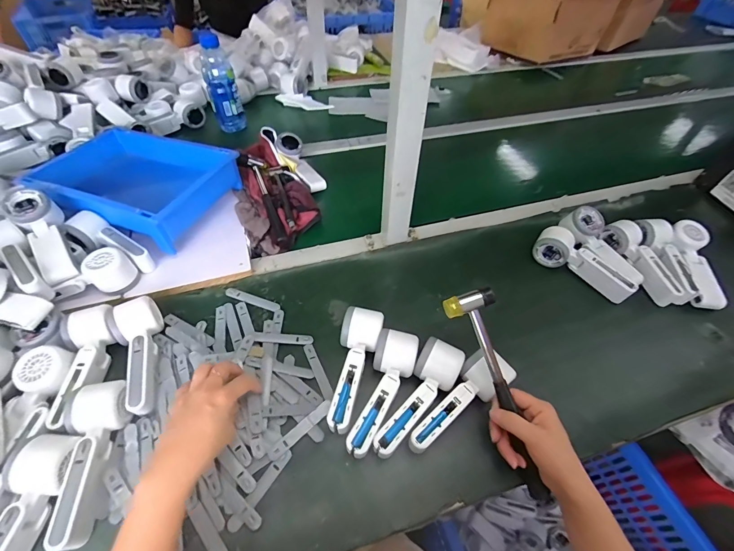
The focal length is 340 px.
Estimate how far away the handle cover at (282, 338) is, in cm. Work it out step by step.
Edges: (252, 337), (313, 341)
Real size across the line of sight ≈ 9.1 cm
Size in pixels = sqrt((313 - 252)^2 + (341 - 337)^2) = 61 px
Depth = focal length * real size / size in pixels = 340 * 9.1 / 61 = 50.7 cm
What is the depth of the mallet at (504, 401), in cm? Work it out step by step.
Edges: (474, 290), (534, 499)
Real size across the line of sight ≈ 26.2 cm
Size in pixels = sqrt((534 - 474)^2 + (499 - 290)^2) = 217 px
Depth = focal length * real size / size in pixels = 340 * 26.2 / 217 = 41.1 cm
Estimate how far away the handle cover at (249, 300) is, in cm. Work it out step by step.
Edges: (225, 290), (279, 309)
Real size across the line of sight ≈ 9.2 cm
Size in pixels = sqrt((279 - 225)^2 + (309 - 290)^2) = 57 px
Depth = focal length * real size / size in pixels = 340 * 9.2 / 57 = 54.9 cm
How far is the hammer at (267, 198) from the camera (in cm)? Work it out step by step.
Edges: (242, 152), (287, 247)
Real size across the line of sight ≈ 20.6 cm
Size in pixels = sqrt((287 - 242)^2 + (247 - 152)^2) = 105 px
Depth = focal length * real size / size in pixels = 340 * 20.6 / 105 = 66.7 cm
